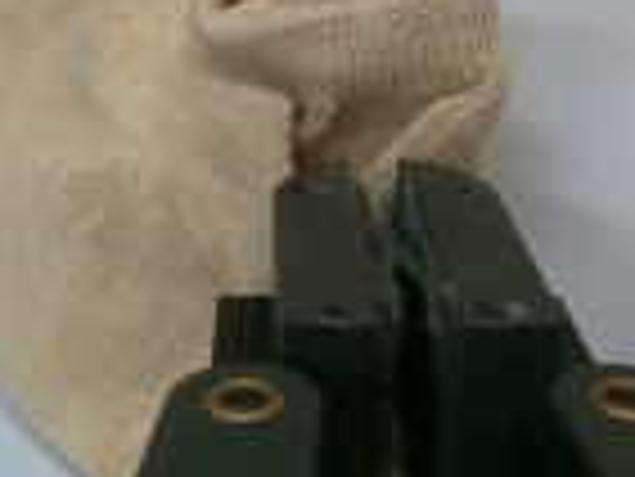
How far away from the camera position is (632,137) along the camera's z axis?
0.121m

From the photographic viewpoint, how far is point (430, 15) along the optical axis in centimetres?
10.3

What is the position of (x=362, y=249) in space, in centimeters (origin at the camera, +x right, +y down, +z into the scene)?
(0.4, 0.1, 8.3)

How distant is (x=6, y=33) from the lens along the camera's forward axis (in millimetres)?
140

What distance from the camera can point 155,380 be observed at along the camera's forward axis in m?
0.099

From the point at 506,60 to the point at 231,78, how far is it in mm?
36

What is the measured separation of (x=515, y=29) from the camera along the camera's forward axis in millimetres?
133

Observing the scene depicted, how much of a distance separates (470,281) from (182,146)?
43 millimetres

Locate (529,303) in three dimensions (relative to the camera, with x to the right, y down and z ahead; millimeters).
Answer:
(16, 5, 74)

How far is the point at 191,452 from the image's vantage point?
0.208ft

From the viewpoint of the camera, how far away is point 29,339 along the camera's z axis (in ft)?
0.339

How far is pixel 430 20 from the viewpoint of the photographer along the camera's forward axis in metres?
0.103

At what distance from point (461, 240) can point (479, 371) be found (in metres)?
0.014

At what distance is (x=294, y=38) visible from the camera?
0.104m

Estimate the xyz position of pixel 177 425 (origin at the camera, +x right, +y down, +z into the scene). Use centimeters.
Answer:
(-0.9, 1.2, 6.6)

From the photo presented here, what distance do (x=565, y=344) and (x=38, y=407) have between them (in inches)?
2.21

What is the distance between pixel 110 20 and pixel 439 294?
0.071 metres
